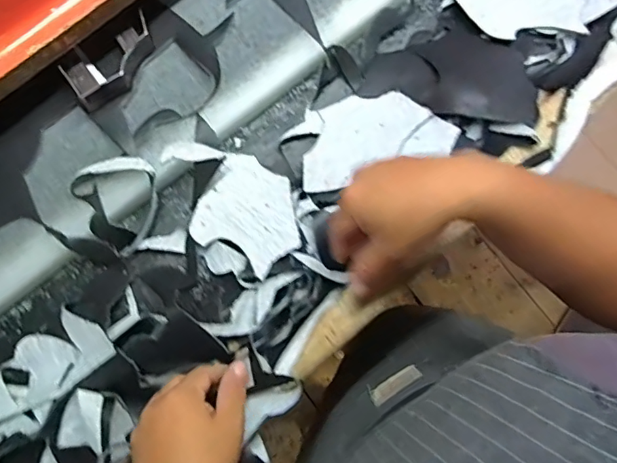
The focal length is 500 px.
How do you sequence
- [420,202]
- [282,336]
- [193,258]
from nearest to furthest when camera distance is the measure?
[420,202] → [282,336] → [193,258]

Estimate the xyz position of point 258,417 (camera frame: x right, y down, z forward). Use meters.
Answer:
(-0.040, 0.149, 0.400)

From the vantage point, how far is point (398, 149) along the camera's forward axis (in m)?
0.504

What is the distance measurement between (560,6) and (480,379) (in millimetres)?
438

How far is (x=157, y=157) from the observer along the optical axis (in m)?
0.480

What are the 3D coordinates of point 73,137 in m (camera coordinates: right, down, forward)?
(-0.230, -0.092, 0.481)

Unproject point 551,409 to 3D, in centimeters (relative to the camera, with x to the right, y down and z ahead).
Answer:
(11.7, 8.6, 24.6)

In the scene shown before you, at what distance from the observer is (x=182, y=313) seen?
17.62 inches

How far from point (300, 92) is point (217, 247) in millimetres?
192

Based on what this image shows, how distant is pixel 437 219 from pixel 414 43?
279 millimetres

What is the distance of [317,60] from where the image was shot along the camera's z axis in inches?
20.31

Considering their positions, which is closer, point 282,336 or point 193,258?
point 282,336

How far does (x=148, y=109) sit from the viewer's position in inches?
19.36

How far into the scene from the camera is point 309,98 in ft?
1.768

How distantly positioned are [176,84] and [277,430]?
1.024 meters

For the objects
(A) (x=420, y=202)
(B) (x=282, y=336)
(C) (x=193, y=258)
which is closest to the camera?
(A) (x=420, y=202)

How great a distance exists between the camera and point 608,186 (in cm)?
158.8

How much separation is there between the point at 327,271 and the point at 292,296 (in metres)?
0.041

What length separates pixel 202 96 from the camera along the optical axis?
0.495 meters

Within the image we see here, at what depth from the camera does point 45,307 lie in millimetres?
489

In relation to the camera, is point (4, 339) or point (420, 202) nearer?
point (420, 202)

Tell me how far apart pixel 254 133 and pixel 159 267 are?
0.562ft
